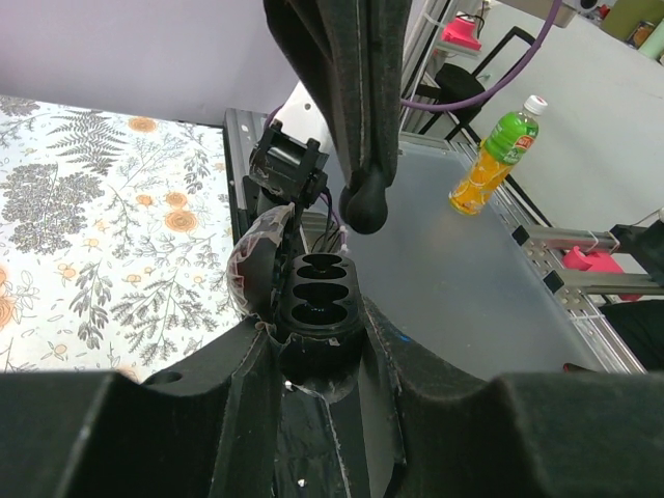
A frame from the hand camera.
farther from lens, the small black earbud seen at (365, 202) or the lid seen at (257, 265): small black earbud
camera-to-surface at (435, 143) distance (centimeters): 91
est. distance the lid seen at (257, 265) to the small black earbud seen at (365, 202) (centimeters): 4
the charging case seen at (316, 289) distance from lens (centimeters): 12
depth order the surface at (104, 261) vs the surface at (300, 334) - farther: surface at (104, 261)
